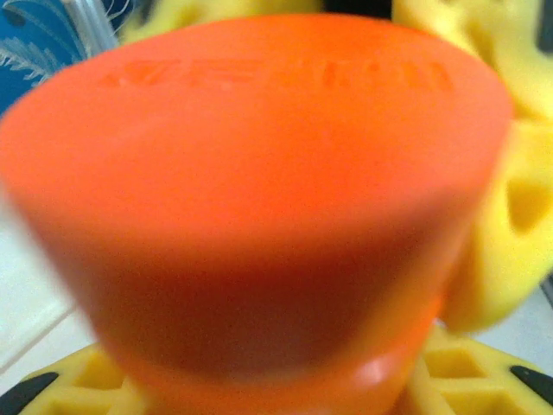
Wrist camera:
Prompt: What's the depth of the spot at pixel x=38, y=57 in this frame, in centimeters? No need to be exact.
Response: It's roughly 61 centimeters from the lens.

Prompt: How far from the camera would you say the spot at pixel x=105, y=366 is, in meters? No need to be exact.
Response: Somewhere near 0.07 meters.

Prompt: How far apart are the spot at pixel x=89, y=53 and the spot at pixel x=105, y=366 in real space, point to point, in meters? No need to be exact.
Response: About 0.82 meters.

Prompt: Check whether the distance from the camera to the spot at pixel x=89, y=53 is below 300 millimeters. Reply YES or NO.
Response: NO

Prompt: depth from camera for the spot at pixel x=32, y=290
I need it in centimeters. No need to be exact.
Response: Estimated at 56 centimeters.

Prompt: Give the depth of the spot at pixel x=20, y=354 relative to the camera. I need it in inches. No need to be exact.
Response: 20 inches, roughly.

